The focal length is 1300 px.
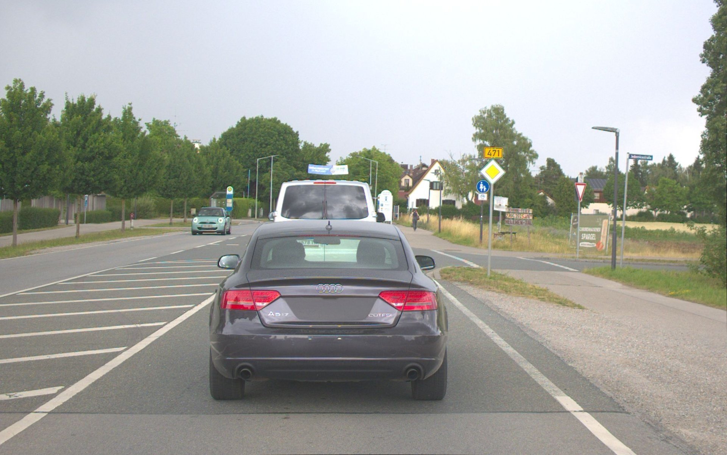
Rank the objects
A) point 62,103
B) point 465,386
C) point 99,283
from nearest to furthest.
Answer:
point 465,386 < point 99,283 < point 62,103

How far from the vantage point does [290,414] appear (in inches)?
373

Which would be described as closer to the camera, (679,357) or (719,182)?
(679,357)

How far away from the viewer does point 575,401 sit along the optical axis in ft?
33.4

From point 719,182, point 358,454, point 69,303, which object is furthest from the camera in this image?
point 719,182

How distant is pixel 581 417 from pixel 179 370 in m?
4.09

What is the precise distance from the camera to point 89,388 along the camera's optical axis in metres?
10.7

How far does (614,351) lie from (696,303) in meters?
11.7

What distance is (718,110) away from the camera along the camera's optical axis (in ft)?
160

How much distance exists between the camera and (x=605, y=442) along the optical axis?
8.32m

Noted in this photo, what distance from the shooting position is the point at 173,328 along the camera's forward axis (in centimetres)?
1593

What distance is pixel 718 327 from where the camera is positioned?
19482mm

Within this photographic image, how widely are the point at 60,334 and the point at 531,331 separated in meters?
5.62

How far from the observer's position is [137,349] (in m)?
13.5

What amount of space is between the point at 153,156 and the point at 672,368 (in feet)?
217

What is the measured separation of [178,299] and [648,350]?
28.1 feet

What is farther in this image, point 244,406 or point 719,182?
point 719,182

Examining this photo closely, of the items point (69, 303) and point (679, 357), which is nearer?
point (679, 357)

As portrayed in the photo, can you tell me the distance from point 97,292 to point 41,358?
9474 millimetres

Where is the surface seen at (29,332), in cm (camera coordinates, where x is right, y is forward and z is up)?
(-390, 1525, -128)

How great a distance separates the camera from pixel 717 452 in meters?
8.62

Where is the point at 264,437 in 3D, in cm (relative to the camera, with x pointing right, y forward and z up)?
(-63, 840, -138)

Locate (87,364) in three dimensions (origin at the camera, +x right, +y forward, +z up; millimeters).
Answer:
(-2580, 12241, -1326)
